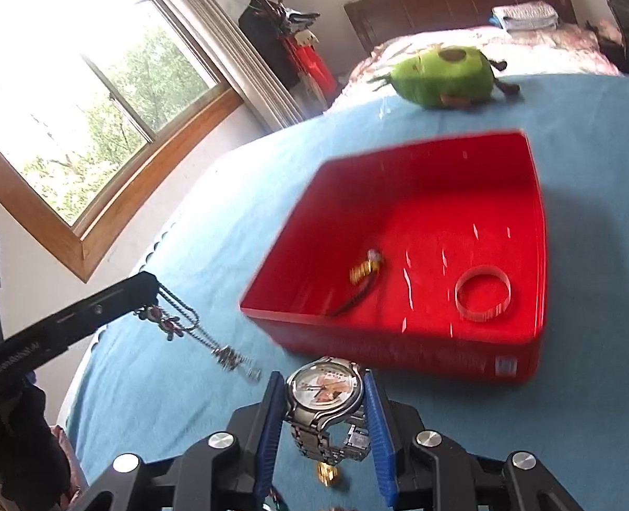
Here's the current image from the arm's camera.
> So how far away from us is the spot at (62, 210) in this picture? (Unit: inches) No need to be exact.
45 in
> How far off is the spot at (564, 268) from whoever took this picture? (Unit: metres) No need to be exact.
0.21 m
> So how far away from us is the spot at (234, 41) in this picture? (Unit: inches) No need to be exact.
65 in
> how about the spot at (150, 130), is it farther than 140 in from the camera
no
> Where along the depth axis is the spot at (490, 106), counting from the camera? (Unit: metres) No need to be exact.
0.41 m
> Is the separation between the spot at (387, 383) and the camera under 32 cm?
yes
